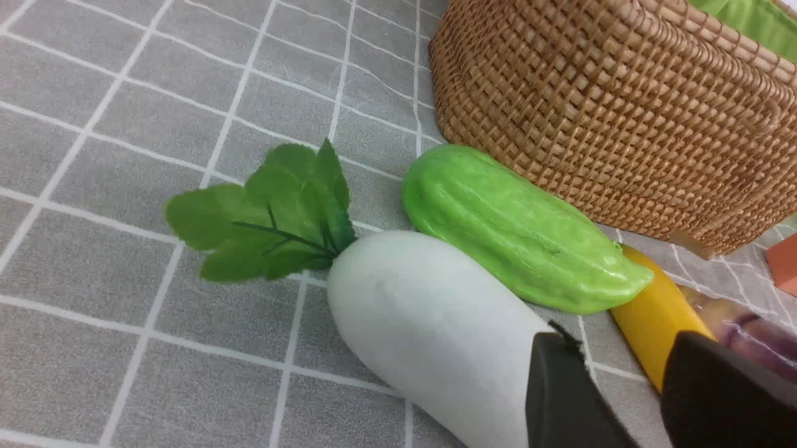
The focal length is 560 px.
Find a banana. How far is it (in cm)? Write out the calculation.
Position in the image: (653, 312)
Opposite edges: (622, 334), (679, 290)
Apparent size = sqrt((679 - 622)^2 + (334 - 290)^2) = 72 px
Actual size: about 4.0 cm
Distance from the camera = focal length * actual size / apparent size = 560 * 4.0 / 72 = 31.1 cm
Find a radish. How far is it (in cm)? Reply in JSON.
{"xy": [429, 324], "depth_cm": 19.1}
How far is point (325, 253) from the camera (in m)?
0.215
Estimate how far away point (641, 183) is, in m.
0.346
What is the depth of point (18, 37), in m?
0.244
